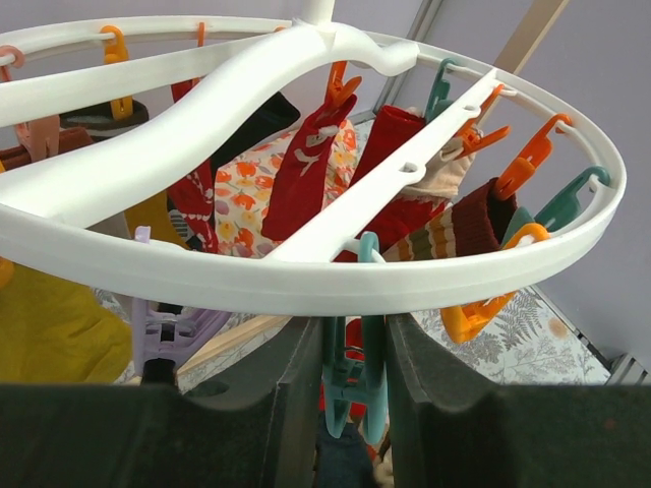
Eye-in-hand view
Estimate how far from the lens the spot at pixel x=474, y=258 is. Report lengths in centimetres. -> 12.6
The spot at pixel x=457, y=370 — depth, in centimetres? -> 8.1
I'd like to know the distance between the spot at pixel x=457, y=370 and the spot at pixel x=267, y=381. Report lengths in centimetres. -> 3.5
